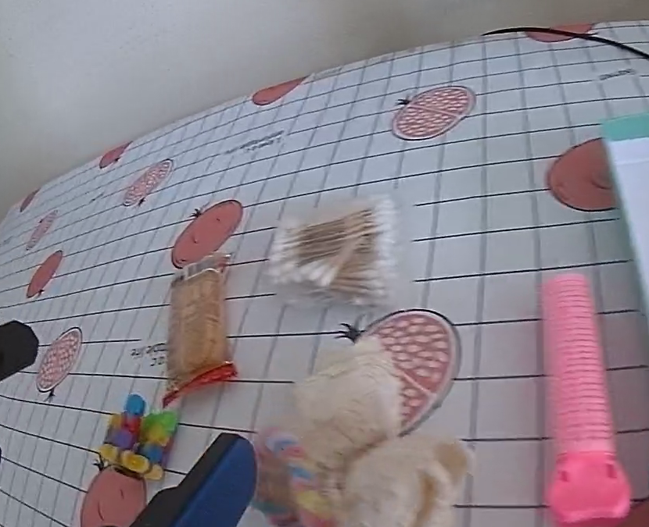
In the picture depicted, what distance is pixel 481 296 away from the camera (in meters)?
0.23

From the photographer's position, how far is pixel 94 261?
46.4cm

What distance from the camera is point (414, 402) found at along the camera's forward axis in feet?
0.69

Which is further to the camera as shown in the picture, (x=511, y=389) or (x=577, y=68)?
(x=577, y=68)

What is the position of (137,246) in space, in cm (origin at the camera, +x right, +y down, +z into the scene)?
(-17.9, -1.8, 43.3)

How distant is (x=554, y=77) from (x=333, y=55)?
0.30 meters

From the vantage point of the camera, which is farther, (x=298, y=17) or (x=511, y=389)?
(x=298, y=17)

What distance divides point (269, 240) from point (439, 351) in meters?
0.16

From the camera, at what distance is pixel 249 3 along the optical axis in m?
0.52

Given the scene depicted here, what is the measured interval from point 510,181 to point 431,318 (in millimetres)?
103

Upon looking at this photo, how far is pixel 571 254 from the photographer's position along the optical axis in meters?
0.22

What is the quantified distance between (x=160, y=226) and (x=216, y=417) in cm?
22.6

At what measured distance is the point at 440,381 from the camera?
212 mm

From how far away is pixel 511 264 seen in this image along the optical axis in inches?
9.23

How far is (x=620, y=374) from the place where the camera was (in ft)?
0.56

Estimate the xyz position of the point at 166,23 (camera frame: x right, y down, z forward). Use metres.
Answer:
(-0.228, -0.314, 0.561)

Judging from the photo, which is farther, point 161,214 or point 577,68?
point 161,214

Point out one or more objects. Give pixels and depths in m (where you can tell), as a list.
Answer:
- pink hair roller (579, 401): 0.151 m
- teal-rimmed box (636, 245)
